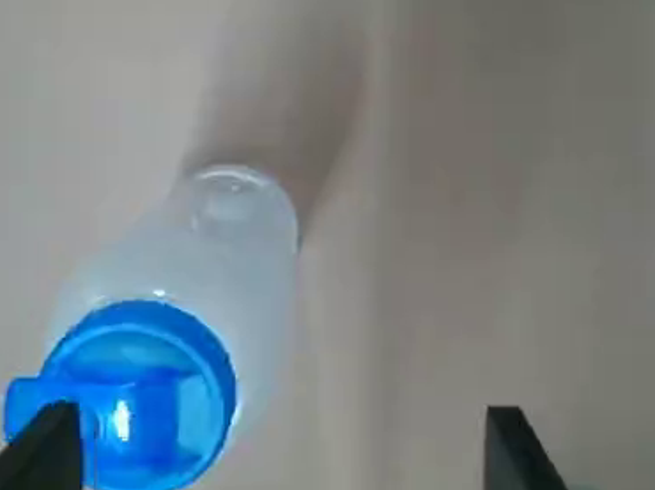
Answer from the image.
Measured left/right from the fingertips, the blue cap sits 4.7 centimetres left.
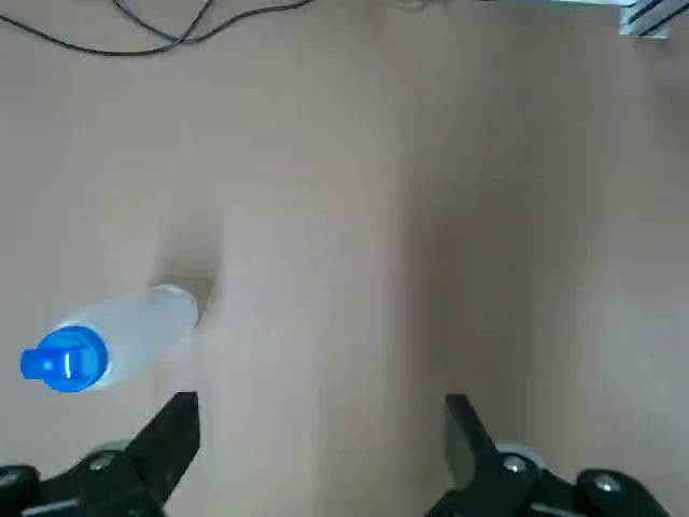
Measured left/right from the fingertips, the blue-capped bottle sits 23.6 centimetres left.
